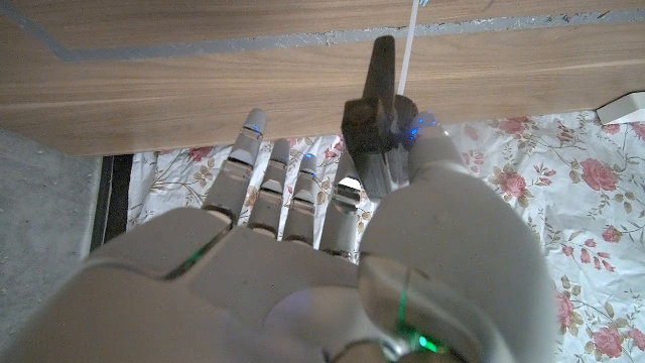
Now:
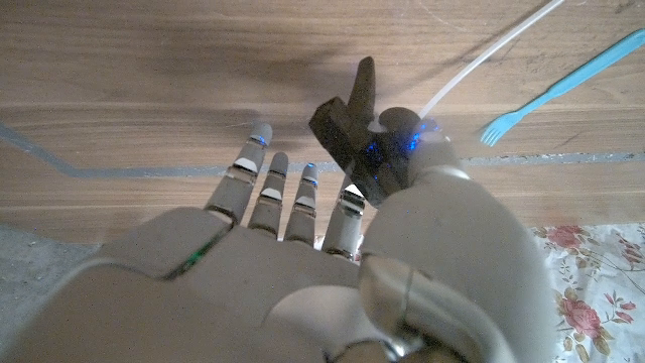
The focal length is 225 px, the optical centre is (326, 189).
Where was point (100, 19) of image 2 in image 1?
out of view
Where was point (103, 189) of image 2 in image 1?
[95, 77]
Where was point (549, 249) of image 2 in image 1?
[497, 136]
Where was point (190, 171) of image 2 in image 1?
[170, 51]
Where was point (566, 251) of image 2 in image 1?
[511, 136]
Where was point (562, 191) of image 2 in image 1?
[502, 68]
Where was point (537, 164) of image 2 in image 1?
[472, 33]
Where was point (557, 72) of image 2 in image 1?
out of view
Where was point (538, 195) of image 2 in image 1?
[482, 74]
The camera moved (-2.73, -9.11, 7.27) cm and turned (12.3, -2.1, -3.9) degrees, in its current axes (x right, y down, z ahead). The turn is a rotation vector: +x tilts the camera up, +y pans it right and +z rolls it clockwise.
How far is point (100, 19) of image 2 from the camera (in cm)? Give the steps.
Same point in image 1: out of view, so can't triangulate
Estimated depth ≈ 12.3 cm
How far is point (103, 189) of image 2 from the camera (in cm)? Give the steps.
Same point in image 1: (95, 77)
Lens distortion: small, but non-square pixels can throw off triangulation
Estimated depth ≈ 27.0 cm
